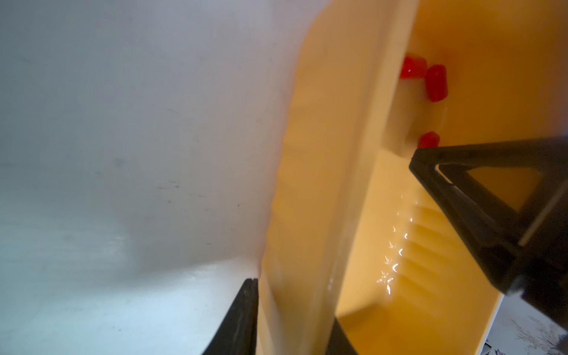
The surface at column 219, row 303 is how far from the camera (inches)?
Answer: 4.4in from the camera.
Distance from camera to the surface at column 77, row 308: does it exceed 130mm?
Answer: no
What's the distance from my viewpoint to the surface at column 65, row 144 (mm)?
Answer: Depth: 69mm.
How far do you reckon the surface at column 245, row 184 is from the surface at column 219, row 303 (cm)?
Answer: Estimated: 6.6cm.
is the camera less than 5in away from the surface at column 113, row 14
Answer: yes
